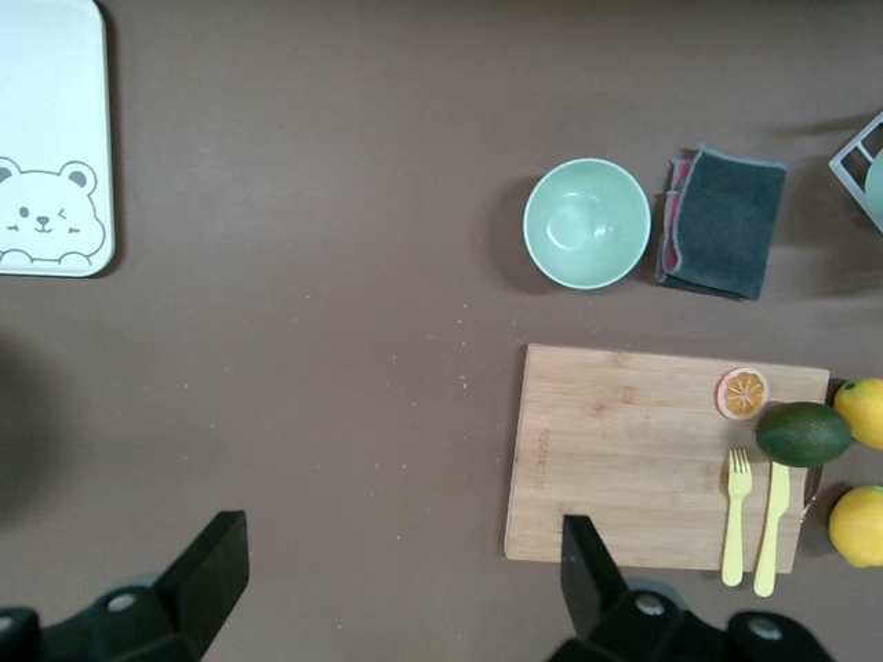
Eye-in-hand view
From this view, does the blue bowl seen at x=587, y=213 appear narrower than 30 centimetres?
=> Yes.
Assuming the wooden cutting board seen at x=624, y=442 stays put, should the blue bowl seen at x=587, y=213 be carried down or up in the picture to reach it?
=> Down.
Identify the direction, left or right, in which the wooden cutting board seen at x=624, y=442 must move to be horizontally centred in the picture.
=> Left.
